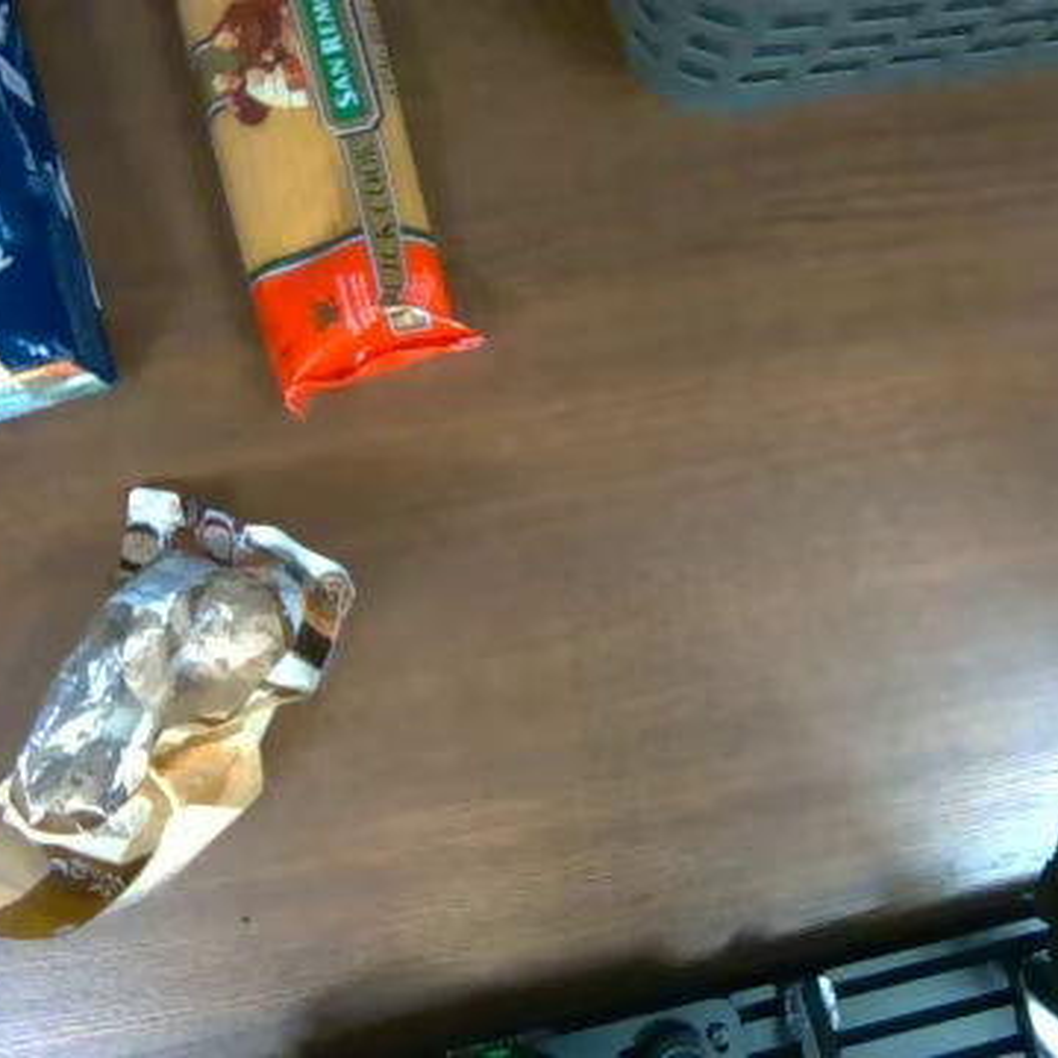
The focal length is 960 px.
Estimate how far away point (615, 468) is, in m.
0.435
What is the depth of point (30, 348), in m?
0.363
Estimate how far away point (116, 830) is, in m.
0.360
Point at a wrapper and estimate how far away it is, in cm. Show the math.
Position in the image: (207, 642)
Endpoints: (44, 935), (255, 528)
Size in the image = sqrt((255 - 44)^2 + (935 - 528)^2) = 458 px
Real size ≈ 17.7 cm
Depth = focal length * real size / size in the image = 960 * 17.7 / 458 = 37.1 cm
